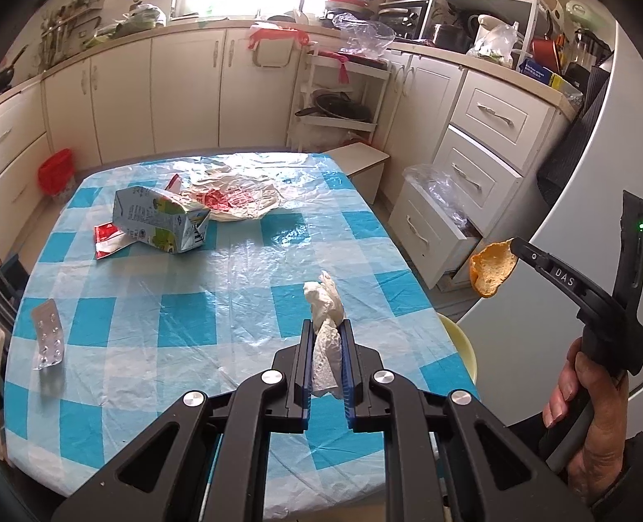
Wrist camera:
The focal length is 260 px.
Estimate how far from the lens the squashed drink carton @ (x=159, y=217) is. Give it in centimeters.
22.9
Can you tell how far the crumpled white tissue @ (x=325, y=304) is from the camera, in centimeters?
12.0
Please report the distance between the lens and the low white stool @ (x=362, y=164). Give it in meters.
0.886
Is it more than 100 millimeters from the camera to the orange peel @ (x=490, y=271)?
Yes
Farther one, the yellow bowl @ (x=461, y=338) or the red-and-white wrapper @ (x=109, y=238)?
yellow bowl
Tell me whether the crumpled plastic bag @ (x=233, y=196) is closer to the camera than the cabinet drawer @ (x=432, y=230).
Yes
